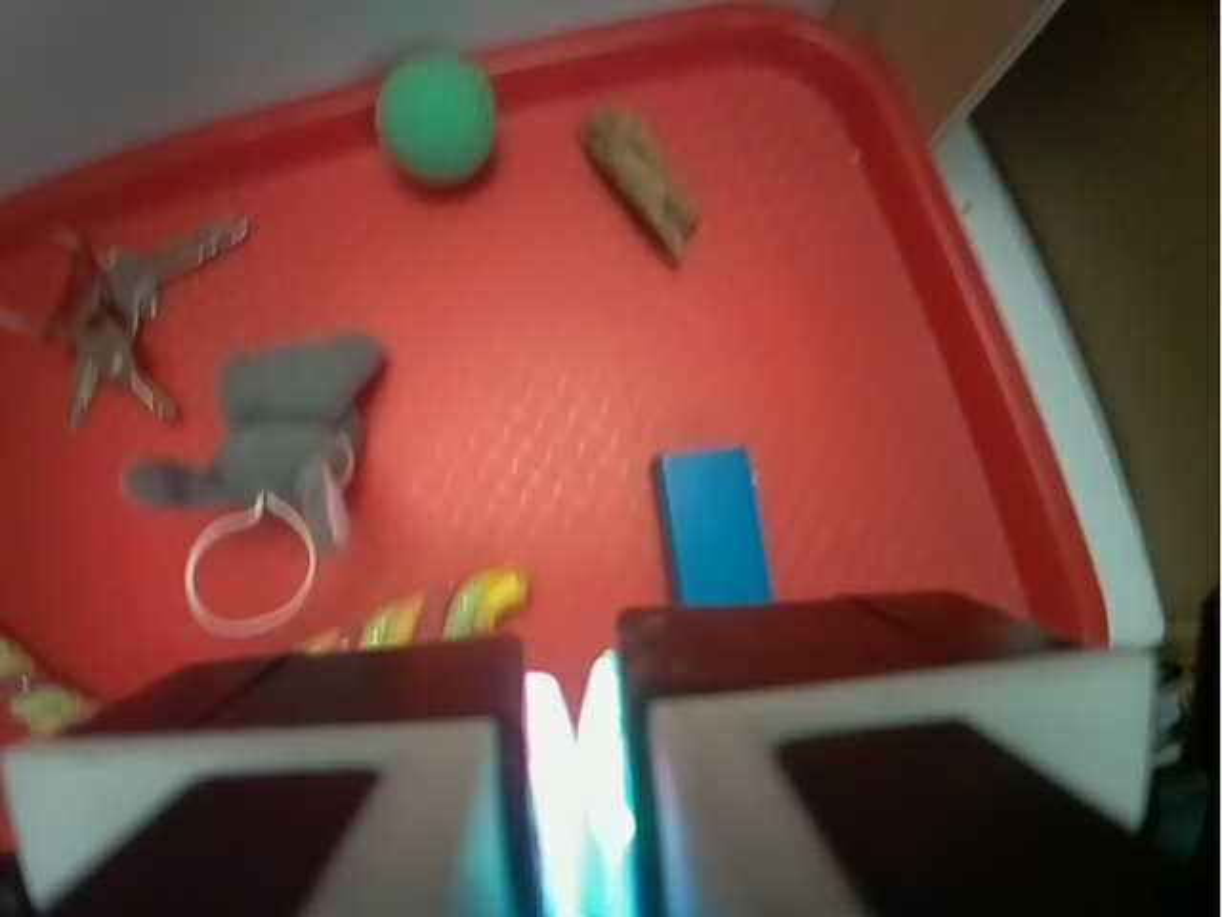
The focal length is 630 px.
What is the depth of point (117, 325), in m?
0.22
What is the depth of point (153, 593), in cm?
20.9
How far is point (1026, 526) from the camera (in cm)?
21.2
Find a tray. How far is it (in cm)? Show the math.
Position in the image: (825, 335)
Edge pixels: (488, 54), (559, 678)
Span in the image = sqrt((559 - 488)^2 + (678 - 54)^2) = 628 px
Real span: about 22.9 cm
Distance from the camera = focal length * real span / span in the image = 630 * 22.9 / 628 = 23.0 cm
